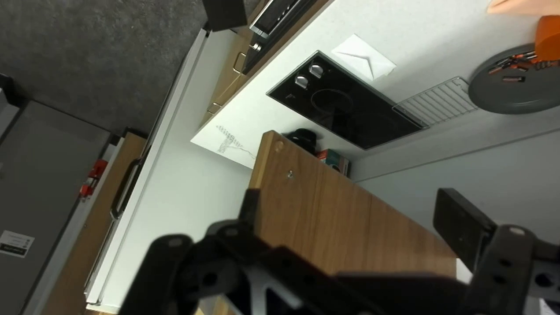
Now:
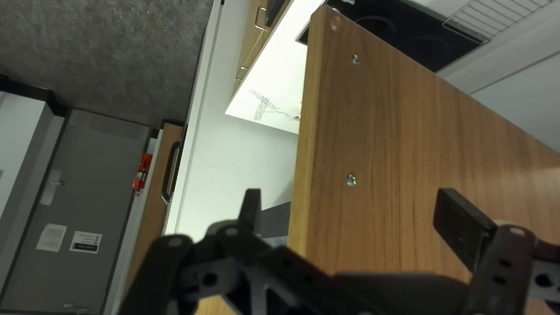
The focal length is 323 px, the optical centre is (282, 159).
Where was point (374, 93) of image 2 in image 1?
[300, 200]
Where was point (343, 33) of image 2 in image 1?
[284, 153]
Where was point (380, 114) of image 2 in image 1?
[302, 217]
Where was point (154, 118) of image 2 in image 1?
[118, 125]
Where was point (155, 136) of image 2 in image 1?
[115, 143]
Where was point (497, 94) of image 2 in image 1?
[430, 173]
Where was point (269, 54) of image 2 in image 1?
[241, 100]
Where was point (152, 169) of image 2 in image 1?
[105, 177]
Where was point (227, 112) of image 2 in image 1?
[192, 140]
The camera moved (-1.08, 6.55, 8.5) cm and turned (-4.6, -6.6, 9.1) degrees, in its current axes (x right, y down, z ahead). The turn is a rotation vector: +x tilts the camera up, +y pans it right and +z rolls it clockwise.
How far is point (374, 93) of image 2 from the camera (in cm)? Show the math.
Same point in image 1: (300, 200)
Lens distortion: small
Corrected for the turn = (300, 200) rotated by (4.6, 6.6, -9.1) degrees = (342, 168)
Disparity in y = 168 - 93 = 75 px
Pixels from centre = 168 - 159 = 9 px
Depth = (focal length × move down - pixels from centre × move ahead) / disparity = (323 × 6.55 - 9 × 8.5) / 75 = (2115.65 - 76.5) / 75 = 2039.15 / 75 = 27.2 cm
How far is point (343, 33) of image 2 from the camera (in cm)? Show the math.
Same point in image 1: (284, 153)
Lens distortion: small
Corrected for the turn = (284, 153) rotated by (4.6, 6.6, -9.1) degrees = (318, 124)
Disparity in y = 124 - 33 = 91 px
Pixels from centre = 124 - 159 = -35 px
Depth = (focal length × move down - pixels from centre × move ahead) / disparity = (323 × 6.55 - (-35) × 8.5) / 91 = (2115.65 - (-297.5)) / 91 = 2413.15 / 91 = 26.5 cm
